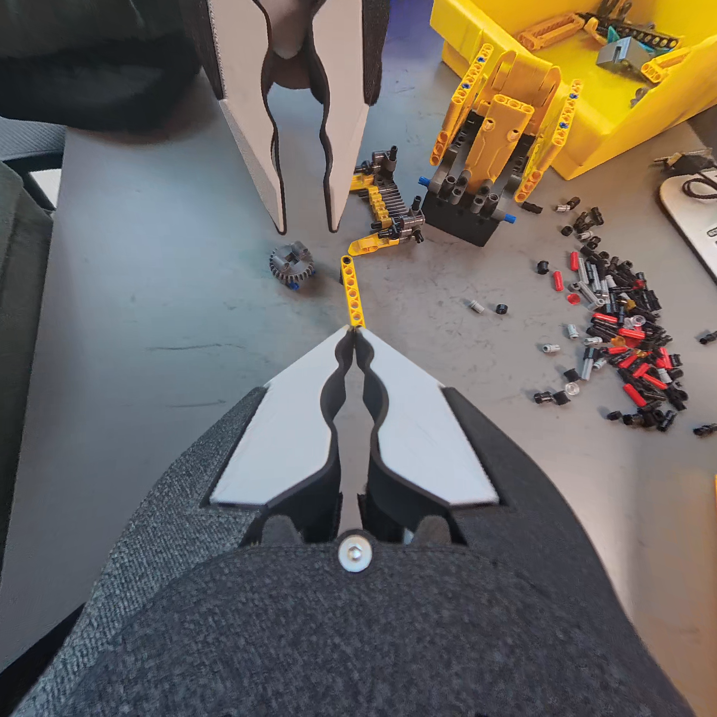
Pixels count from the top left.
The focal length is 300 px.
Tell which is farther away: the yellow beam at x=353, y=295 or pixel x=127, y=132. Pixel x=127, y=132.
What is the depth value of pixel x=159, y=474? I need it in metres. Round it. Approx. 0.17 metres.
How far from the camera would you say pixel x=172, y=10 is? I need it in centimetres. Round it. Approx. 21 centimetres.
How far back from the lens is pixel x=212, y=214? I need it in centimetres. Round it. Approx. 22 centimetres.
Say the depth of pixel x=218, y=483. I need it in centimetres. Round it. Approx. 7 centimetres.
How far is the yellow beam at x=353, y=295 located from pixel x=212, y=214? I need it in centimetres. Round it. Approx. 13 centimetres.
